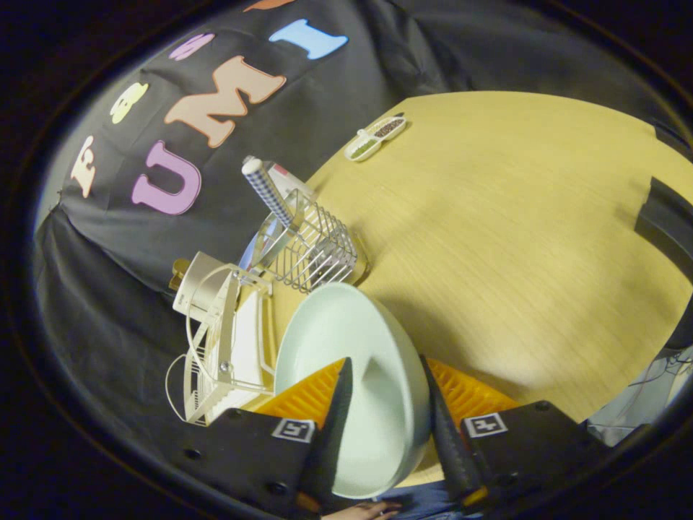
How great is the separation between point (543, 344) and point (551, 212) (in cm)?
11.8

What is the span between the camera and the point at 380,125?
481mm

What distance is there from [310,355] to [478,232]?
0.213 metres

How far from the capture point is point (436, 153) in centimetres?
28.2

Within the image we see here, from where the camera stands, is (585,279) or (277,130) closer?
(585,279)

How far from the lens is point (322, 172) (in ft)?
2.002

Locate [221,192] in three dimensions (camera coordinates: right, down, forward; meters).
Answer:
(-0.505, -0.303, 0.808)

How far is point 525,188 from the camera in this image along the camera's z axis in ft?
0.516

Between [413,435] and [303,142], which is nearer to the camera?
[413,435]

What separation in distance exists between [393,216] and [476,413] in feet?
0.814

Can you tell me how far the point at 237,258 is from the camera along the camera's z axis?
1.043 meters

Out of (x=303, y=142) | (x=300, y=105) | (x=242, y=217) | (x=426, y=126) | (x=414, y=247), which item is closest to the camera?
(x=414, y=247)

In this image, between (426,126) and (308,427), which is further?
(426,126)

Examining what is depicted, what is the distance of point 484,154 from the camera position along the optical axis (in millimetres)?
214

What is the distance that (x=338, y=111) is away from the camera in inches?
25.87

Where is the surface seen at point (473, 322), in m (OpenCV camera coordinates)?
(0.088, 0.051, 0.144)

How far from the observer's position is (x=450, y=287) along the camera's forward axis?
0.173 meters

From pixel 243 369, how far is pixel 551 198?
526 millimetres

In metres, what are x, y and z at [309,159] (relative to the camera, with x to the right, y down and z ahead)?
(-0.149, -0.418, 0.793)

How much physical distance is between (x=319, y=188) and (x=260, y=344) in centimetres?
40.8

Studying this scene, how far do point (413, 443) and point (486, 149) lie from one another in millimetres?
317

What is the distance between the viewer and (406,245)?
234mm

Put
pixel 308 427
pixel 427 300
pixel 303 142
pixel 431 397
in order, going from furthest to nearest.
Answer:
pixel 303 142, pixel 427 300, pixel 431 397, pixel 308 427
